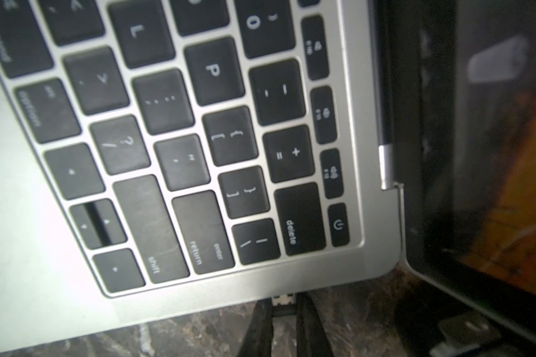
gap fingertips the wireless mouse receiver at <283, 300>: 0.6 centimeters.
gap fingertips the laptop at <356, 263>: 3.9 centimeters.
